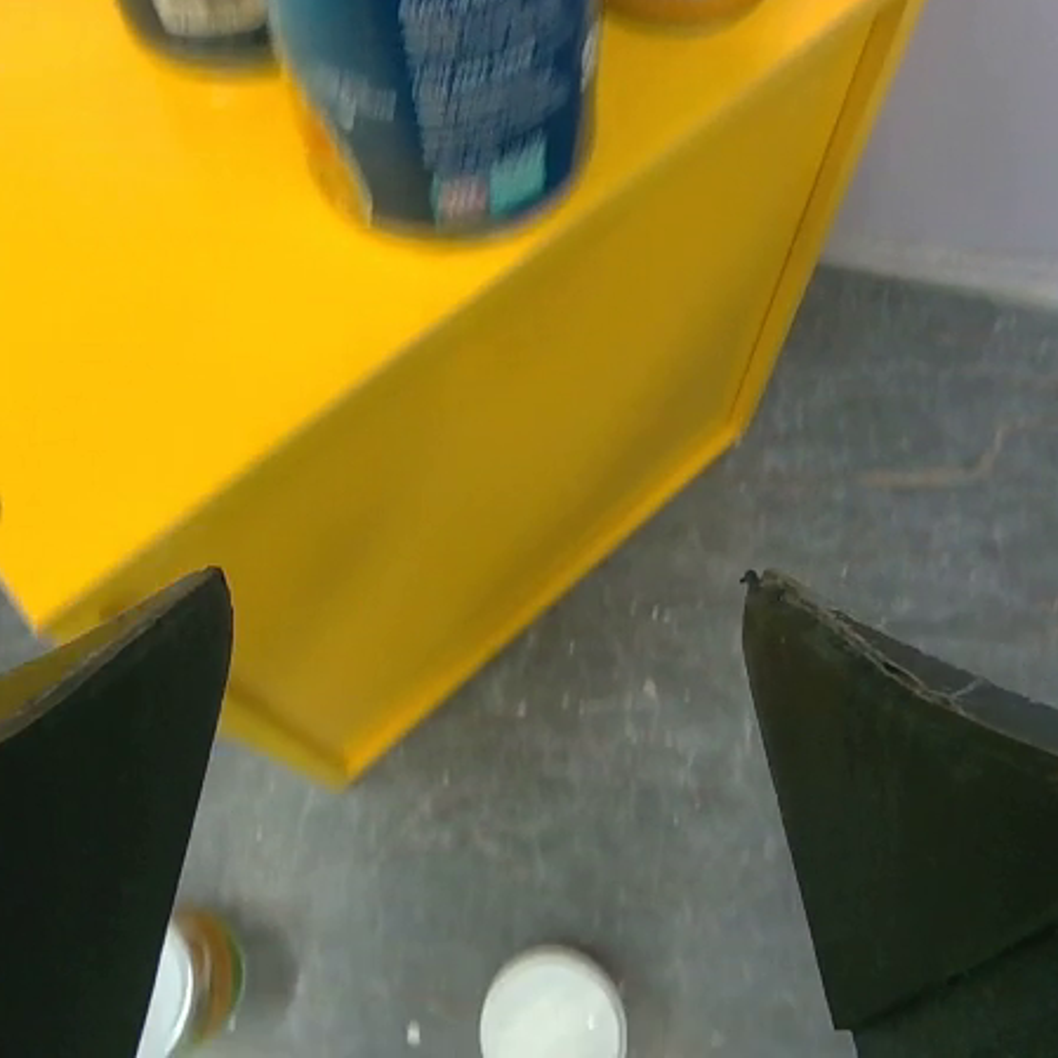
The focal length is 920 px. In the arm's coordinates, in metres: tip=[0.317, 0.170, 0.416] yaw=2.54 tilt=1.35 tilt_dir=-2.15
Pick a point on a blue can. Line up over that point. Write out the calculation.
Blue can: pixel (439, 45)
Spot straight below the gripper: (535, 846)
Gap right in the picture: about -0.009 m
Gap up in the picture: about 0.120 m
Picture right, in the arm's axes = (cos(yaw), sin(yaw)) = (cos(2.54), sin(2.54)) = (-0.824, 0.566)
Picture up, in the arm's axes = (-sin(yaw), cos(yaw)) = (-0.566, -0.824)
Move = gap right * picture right + gap up * picture up = -0.009 * (-0.824, 0.566) + 0.120 * (-0.566, -0.824) = (-0.061, -0.104) m
Goal = tip + move = (0.317, 0.170) + (-0.061, -0.104) = (0.256, 0.066) m
Distance to move = sqrt((-0.061)^2 + (-0.104)^2) = 0.121 m
Lined up before the move (within 0.02 m)? 0.121 >= 0.02, so no
